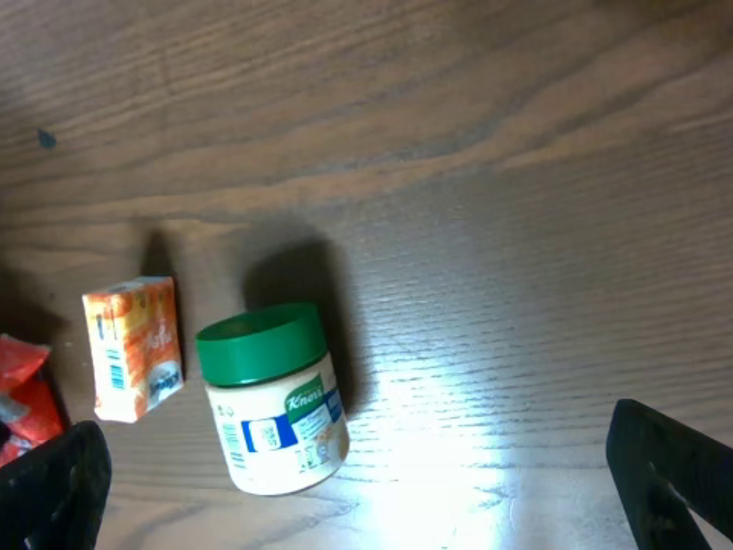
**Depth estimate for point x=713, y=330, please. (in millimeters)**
238 millimeters

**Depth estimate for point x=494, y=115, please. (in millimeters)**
241 millimeters

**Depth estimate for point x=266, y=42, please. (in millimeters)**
260 millimeters

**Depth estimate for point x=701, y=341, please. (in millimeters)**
241 millimeters

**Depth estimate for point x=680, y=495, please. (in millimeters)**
78 millimeters

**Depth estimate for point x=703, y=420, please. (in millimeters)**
248 millimeters

